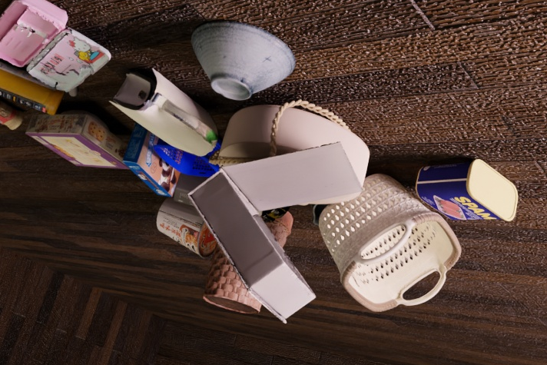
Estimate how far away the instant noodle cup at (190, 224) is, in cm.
155.3
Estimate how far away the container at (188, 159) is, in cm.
118.5
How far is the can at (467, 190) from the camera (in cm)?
102.0
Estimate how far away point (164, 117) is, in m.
0.990
